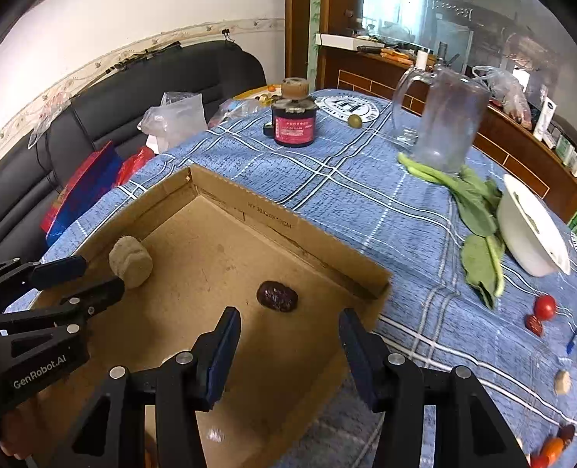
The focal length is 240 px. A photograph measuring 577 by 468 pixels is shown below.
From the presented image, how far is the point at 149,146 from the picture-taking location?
0.61 metres

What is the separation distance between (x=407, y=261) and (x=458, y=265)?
6.2 centimetres

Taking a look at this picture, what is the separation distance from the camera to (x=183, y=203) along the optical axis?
8.68 inches

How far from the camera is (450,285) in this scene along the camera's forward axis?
0.536 feet

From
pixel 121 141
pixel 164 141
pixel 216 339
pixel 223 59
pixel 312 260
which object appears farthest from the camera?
pixel 223 59

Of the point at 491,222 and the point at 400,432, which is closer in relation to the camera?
the point at 400,432

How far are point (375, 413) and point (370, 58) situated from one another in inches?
40.67

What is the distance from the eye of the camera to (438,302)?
15.8cm

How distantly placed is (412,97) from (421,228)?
740 mm

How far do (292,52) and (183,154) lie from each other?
118.2 cm

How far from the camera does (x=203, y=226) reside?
20.5 centimetres

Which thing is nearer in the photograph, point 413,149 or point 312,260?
point 312,260

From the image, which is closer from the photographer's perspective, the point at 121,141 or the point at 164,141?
the point at 164,141

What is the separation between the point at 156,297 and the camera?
0.515 feet

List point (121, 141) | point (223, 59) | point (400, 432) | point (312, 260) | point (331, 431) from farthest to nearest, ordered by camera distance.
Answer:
point (223, 59), point (121, 141), point (312, 260), point (331, 431), point (400, 432)

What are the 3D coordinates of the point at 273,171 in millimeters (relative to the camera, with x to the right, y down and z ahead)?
(-17, -70, 258)

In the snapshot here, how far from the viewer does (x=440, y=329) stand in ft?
0.47

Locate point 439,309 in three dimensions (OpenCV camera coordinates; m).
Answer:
(0.121, 0.058, 0.155)

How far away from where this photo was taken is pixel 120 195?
0.743ft

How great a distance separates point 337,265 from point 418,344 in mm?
86

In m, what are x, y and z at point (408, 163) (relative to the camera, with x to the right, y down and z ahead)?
(0.155, -0.093, 0.271)

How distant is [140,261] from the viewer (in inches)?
6.00

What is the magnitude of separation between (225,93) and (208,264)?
1.05 metres
